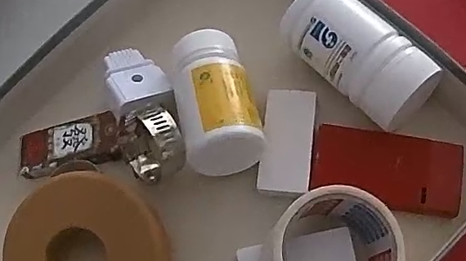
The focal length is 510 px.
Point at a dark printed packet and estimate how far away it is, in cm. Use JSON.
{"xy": [68, 140], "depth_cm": 24.3}
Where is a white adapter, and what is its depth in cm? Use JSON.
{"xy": [133, 79], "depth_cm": 23.4}
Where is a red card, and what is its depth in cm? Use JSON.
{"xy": [391, 169], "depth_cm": 21.6}
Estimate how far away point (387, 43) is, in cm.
20.0
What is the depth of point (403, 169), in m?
0.215
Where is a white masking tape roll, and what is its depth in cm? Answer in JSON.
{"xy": [338, 254], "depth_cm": 20.9}
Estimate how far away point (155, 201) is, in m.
0.237
